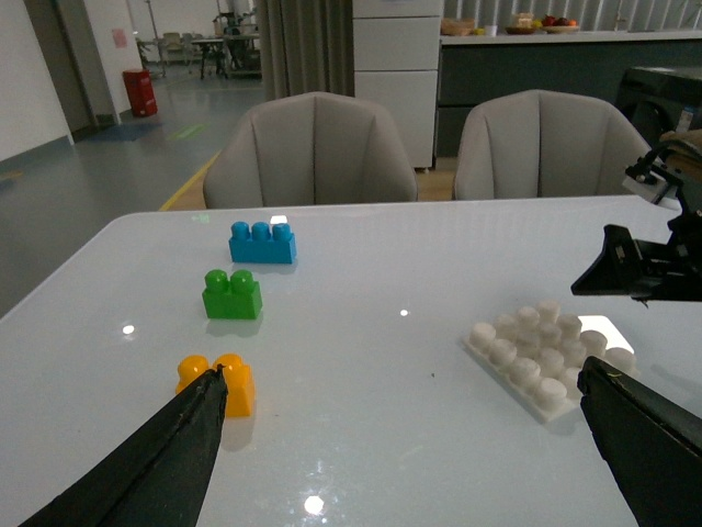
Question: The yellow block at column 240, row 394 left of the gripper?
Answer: Yes

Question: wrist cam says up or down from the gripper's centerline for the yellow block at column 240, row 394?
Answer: down

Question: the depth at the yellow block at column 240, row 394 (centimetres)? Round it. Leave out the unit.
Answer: 40

